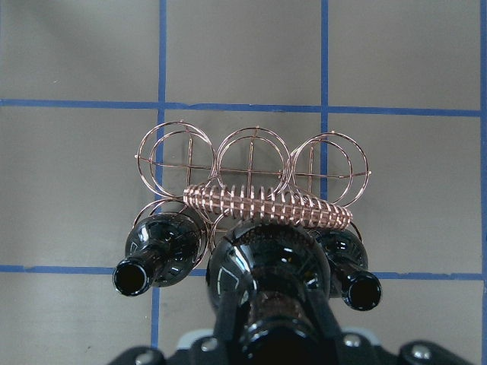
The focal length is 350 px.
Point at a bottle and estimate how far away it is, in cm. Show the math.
Pixel: (163, 243)
Edges: (147, 217), (168, 285)
Apparent size = sqrt((168 - 147)^2 + (285 - 217)^2) = 71 px
Actual size ≈ 6.8 cm
Distance from the camera = focal length * actual size / apparent size = 350 * 6.8 / 71 = 33.5 cm
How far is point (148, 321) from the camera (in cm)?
50.2
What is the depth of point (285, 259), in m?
0.194
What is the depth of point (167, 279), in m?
0.333
